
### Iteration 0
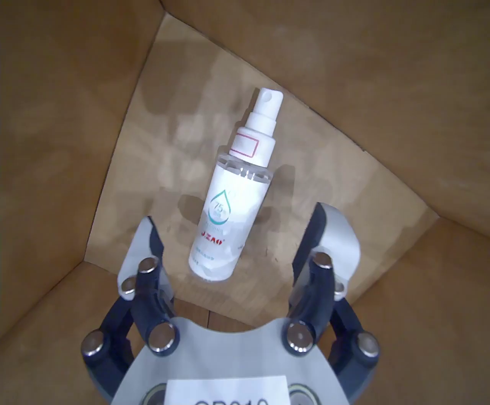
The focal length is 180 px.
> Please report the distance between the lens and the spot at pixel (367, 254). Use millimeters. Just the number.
210
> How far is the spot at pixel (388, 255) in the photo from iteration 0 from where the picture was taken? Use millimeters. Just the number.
208

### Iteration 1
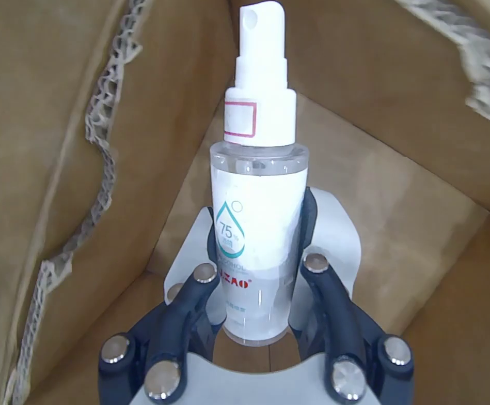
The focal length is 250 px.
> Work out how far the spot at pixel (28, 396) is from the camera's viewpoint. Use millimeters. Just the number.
128
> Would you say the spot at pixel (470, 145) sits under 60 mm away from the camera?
no

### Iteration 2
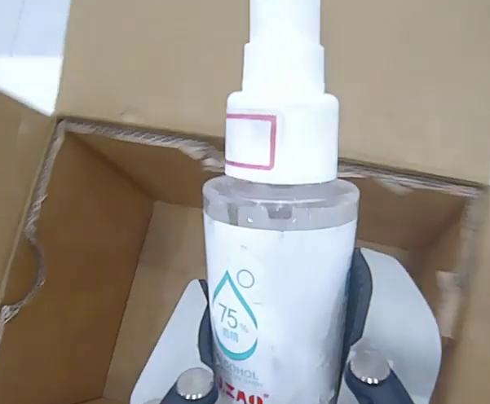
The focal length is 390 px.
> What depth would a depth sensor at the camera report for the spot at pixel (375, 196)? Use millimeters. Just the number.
278
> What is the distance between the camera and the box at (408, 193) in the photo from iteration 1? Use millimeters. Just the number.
236
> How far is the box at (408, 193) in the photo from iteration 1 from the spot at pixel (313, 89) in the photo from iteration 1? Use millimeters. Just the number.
145
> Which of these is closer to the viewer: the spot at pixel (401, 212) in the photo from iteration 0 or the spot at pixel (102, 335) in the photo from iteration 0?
spot at pixel (102, 335) in the photo from iteration 0
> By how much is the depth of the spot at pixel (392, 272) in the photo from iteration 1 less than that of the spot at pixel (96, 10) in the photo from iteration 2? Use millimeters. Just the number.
59
